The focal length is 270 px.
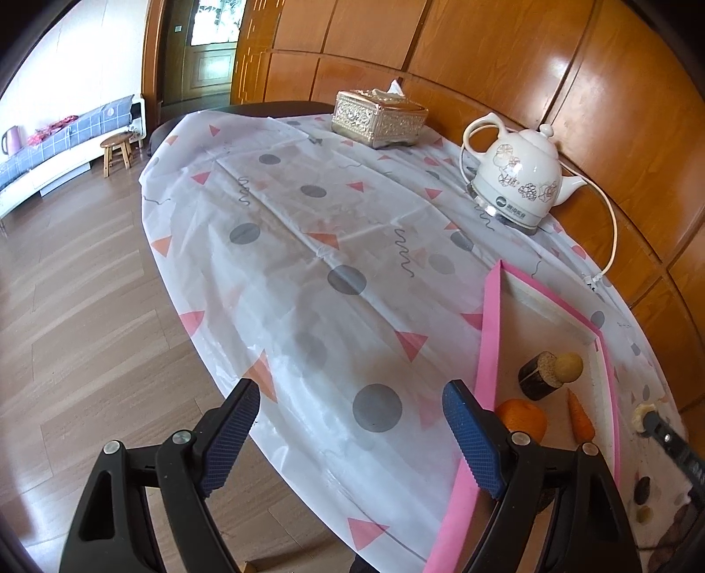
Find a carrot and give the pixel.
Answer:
[580, 421]

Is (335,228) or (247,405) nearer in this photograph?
(247,405)

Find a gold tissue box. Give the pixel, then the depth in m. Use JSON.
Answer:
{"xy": [379, 117], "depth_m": 0.383}

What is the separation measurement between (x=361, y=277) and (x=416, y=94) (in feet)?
2.024

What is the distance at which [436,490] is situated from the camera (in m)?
0.130

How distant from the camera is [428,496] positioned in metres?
0.128

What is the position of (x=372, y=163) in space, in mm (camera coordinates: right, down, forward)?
(33, -223, 377)

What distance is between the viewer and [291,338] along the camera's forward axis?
0.568 feet

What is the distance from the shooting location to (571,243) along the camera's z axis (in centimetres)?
39.3

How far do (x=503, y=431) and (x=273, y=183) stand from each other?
31.1 centimetres

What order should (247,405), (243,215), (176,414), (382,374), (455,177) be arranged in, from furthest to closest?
(176,414) → (455,177) → (243,215) → (382,374) → (247,405)

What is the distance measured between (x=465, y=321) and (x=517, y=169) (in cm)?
29.0

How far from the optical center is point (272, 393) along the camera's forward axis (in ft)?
0.535

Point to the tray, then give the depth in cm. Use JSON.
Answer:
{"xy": [492, 326], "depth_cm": 18.9}

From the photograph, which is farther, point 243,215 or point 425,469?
point 243,215

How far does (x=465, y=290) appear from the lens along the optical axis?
0.245 meters

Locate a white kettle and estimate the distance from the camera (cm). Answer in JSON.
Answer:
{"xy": [520, 181], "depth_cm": 32.2}

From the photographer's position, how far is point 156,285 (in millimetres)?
749

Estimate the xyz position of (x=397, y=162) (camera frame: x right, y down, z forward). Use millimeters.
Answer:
(77, -239, 396)

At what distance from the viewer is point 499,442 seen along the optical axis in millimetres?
67

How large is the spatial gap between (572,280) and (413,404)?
13.14 inches
